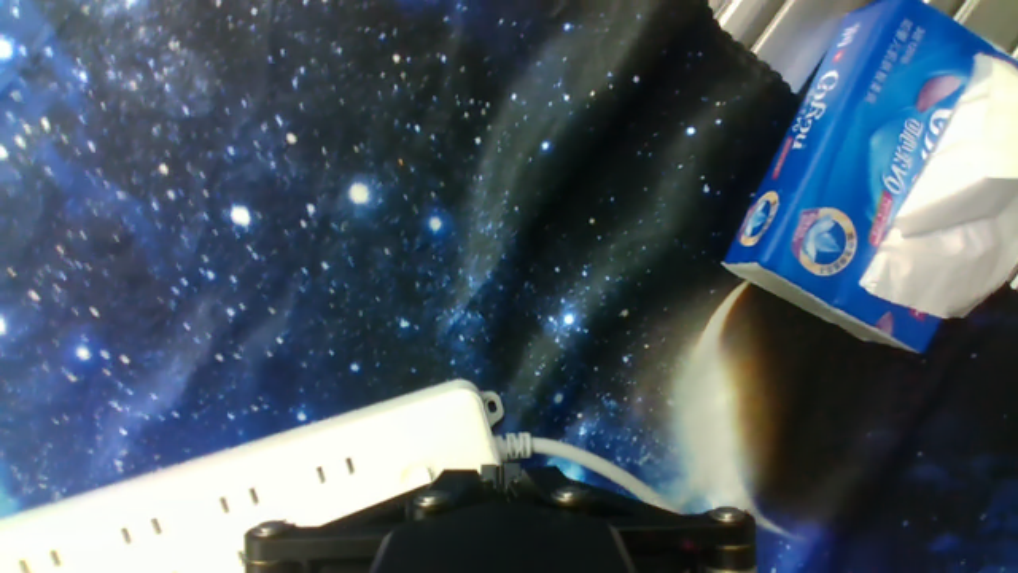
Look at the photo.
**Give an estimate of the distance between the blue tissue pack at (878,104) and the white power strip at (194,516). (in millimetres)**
approximately 338 mm

